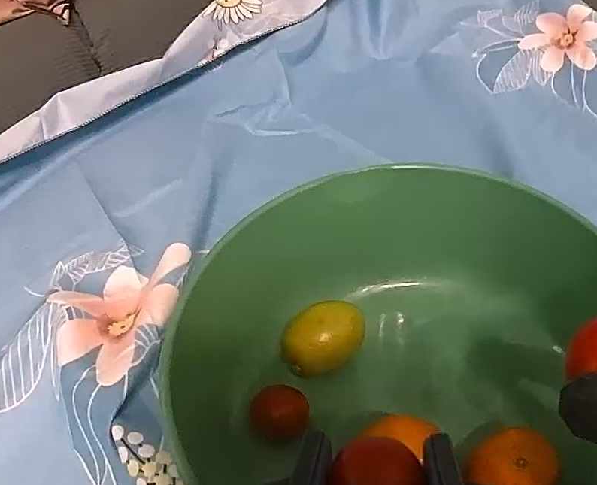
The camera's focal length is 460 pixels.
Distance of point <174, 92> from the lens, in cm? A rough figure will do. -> Roughly 51 centimeters from the viewpoint.
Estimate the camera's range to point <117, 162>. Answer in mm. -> Maybe 424 millimeters.
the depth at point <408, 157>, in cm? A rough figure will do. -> Maybe 38 centimeters.
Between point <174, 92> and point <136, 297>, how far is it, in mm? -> Approximately 310 millimeters.
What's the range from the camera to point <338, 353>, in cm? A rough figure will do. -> Around 23 centimeters.
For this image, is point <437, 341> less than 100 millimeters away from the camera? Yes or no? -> no
